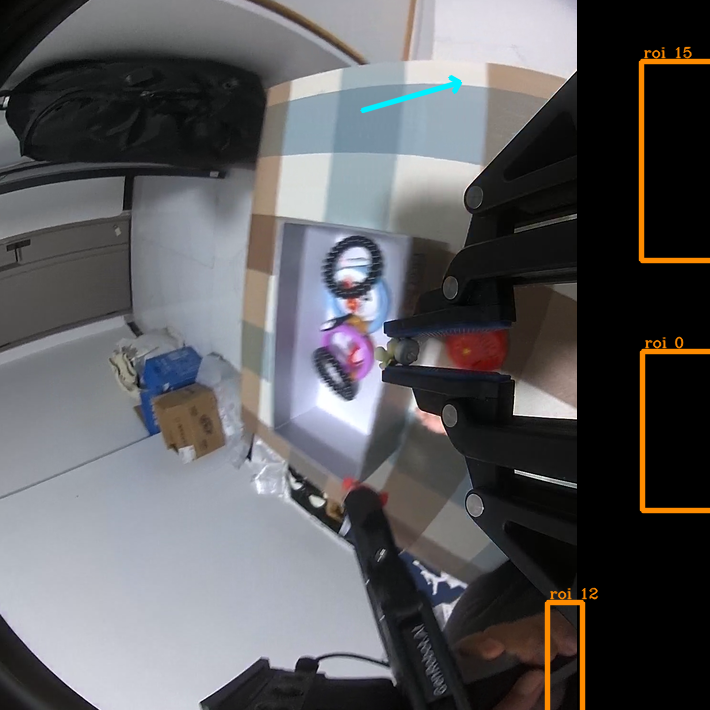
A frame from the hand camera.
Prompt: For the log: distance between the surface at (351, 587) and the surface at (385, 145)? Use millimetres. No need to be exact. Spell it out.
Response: one thousand one hundred twenty-five millimetres

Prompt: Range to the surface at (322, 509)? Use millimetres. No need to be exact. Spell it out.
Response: nine hundred sixty-six millimetres

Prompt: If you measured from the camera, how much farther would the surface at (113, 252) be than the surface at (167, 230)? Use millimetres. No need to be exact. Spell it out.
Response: five hundred twenty millimetres

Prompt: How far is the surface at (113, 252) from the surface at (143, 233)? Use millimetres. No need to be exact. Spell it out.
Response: four hundred forty-three millimetres

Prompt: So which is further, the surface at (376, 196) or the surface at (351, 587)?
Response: the surface at (351, 587)

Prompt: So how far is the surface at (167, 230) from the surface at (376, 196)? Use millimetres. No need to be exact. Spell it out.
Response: one thousand five hundred fifty-five millimetres

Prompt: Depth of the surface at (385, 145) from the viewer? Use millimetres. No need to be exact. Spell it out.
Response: one hundred sixty-six millimetres

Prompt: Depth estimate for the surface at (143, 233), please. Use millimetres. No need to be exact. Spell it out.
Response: one thousand seven hundred forty-two millimetres

